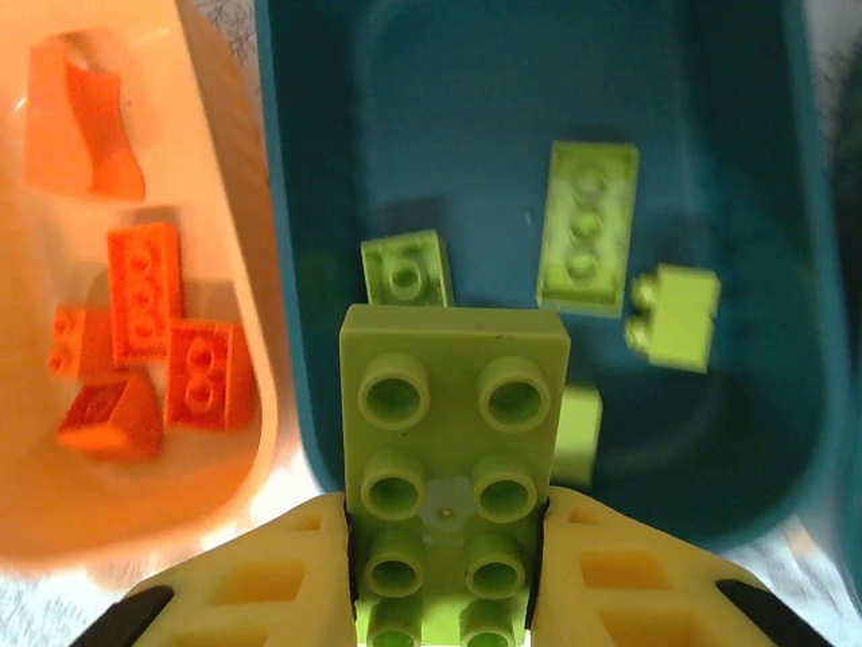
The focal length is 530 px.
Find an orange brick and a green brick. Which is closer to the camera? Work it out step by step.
Orange brick: pixel (210, 383), depth ≈ 22.9 cm
Green brick: pixel (453, 390), depth ≈ 7.3 cm
Depths: 7.3 < 22.9
Closer: green brick
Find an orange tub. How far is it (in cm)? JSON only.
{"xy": [73, 508], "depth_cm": 23.9}
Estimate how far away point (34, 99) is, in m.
0.23
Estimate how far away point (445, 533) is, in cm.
8.3
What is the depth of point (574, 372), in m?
0.22
